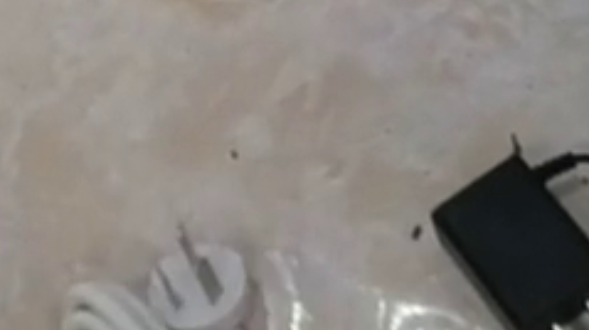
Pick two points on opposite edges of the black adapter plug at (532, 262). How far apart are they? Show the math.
Actual size ~ 5.2 cm
Endpoints: (476, 183), (573, 319)
Size in the image = sqrt((573 - 476)**2 + (319 - 183)**2) = 167 px
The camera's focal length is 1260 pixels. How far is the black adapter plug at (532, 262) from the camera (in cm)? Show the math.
Depth = focal length * actual size / size in the image = 1260 * 5.2 / 167 = 39.2 cm
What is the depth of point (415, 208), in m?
0.417
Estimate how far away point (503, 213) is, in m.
0.381
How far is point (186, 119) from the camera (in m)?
0.457
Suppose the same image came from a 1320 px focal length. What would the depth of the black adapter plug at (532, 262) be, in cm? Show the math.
Depth = focal length * actual size / size in the image = 1320 * 5.2 / 167 = 41.1 cm
